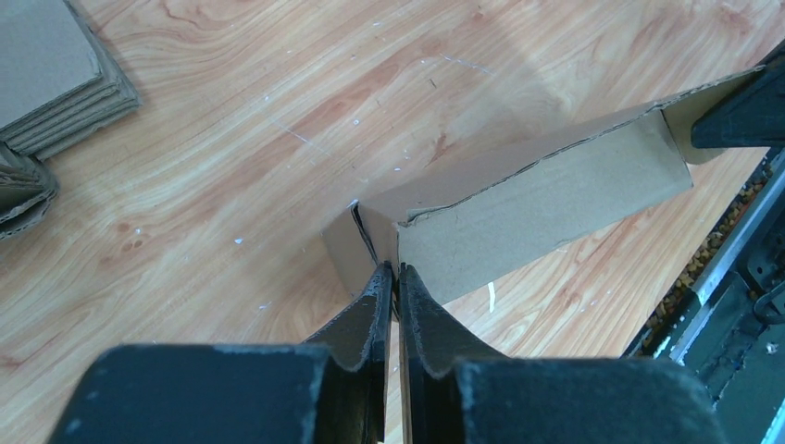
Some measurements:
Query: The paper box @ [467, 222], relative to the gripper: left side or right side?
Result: I'd say right.
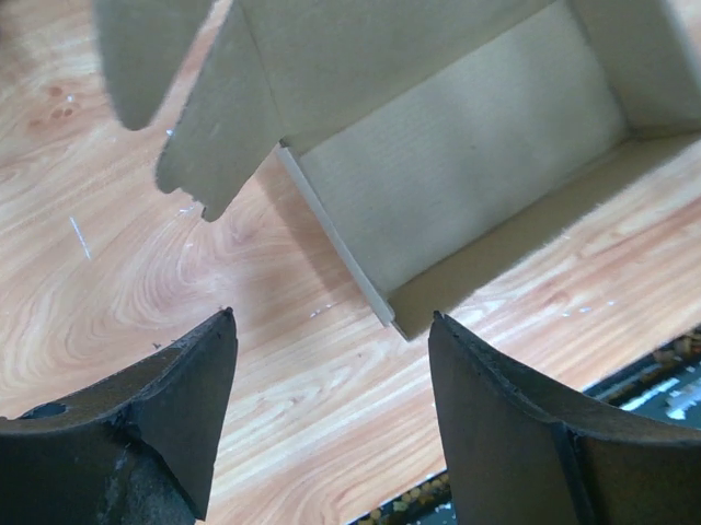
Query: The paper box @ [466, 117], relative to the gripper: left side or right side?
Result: I'd say right.
